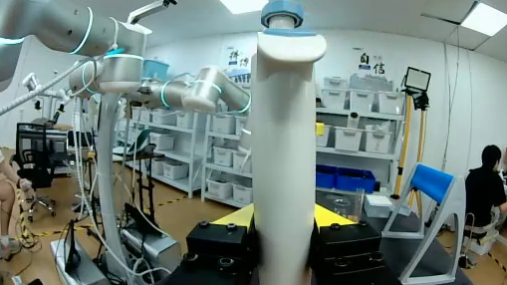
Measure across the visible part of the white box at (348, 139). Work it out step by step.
Actual size ≈ 26.8 cm
Endpoints: (334, 138), (360, 141)
Apparent size = √((360 - 334)² + (141 - 138)²) = 26 px
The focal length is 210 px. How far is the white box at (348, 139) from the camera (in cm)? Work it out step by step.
Distance from the camera = focal length · actual size / apparent size = 210 · 26.8 / 26 = 216.5 cm
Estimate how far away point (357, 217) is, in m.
0.595
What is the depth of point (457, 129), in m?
2.169
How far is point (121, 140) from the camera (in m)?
3.394
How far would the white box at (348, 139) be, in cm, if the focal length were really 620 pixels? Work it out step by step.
Distance from the camera = focal length · actual size / apparent size = 620 · 26.8 / 26 = 639.1 cm
